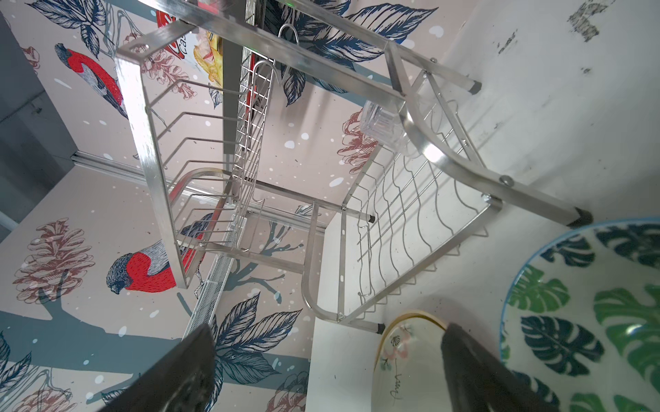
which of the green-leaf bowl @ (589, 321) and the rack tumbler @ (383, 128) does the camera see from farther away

the rack tumbler

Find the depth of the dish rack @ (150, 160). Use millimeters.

That's 164 millimeters.

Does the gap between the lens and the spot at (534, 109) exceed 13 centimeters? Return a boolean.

True

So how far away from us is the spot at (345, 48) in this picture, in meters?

Around 0.510 meters.

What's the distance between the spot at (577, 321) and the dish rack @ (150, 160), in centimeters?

roughly 28.2 centimeters

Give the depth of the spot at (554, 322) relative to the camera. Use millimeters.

It's 131 millimeters away.

